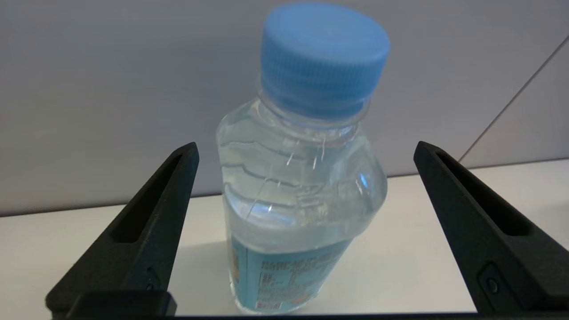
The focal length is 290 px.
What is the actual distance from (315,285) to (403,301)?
0.102 m

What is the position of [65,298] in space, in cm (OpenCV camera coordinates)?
(-4.6, 2.8, 5.9)

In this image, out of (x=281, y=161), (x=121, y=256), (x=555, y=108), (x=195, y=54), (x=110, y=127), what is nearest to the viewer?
(x=121, y=256)

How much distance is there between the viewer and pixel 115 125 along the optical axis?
0.559 ft

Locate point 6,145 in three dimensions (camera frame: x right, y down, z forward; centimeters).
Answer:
(-16.4, -1.1, 16.6)

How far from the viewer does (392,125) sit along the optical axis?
0.731ft

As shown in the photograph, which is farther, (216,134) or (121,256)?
(216,134)

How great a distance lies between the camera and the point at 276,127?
0.657ft

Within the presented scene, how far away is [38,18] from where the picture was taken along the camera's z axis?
4.77 inches

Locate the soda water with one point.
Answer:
(298,178)

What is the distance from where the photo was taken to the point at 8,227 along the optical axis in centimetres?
20.5

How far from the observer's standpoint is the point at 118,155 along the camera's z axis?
0.189 metres

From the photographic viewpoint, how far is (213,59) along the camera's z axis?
151mm

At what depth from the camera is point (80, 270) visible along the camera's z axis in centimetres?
6.5

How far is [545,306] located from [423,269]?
6.92 inches

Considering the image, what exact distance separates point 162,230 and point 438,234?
23.8cm

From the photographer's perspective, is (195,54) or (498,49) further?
(498,49)

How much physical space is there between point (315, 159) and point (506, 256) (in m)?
0.164
